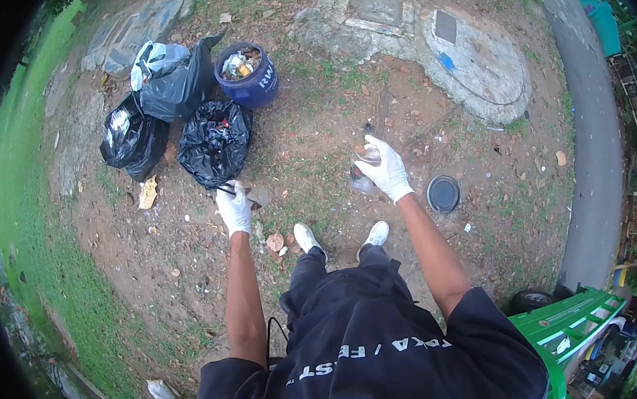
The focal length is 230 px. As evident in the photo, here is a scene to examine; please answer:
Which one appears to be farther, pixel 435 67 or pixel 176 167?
pixel 176 167

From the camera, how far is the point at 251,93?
1142 mm

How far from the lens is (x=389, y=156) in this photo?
1.678 ft

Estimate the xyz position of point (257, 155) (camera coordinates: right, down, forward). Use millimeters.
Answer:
(-415, -293, 1513)

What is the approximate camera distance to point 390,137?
58.42 inches

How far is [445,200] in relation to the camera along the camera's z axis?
4.818 feet

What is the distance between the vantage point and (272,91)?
1.278 meters

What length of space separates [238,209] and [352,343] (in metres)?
0.394

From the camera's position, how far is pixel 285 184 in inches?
59.27

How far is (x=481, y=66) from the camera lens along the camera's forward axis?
1.379 metres

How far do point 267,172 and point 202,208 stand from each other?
576 millimetres

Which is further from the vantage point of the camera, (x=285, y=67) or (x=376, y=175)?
(x=285, y=67)

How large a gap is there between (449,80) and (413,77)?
0.286 metres

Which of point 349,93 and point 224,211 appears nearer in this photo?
point 224,211

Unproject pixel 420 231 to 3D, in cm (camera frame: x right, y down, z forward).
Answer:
(21.5, 6.7, 45.2)

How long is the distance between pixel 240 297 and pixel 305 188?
1.104 meters

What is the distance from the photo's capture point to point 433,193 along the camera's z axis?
1456 mm

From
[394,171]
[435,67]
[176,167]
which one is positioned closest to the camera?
[394,171]

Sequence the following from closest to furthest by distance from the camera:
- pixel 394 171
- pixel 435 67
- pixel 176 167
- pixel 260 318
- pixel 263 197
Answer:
pixel 260 318 → pixel 394 171 → pixel 263 197 → pixel 435 67 → pixel 176 167

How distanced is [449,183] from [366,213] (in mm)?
651

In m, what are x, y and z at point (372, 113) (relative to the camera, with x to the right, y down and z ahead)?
(0.356, -0.584, 1.471)

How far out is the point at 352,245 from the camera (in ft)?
4.988

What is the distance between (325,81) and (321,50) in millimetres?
243
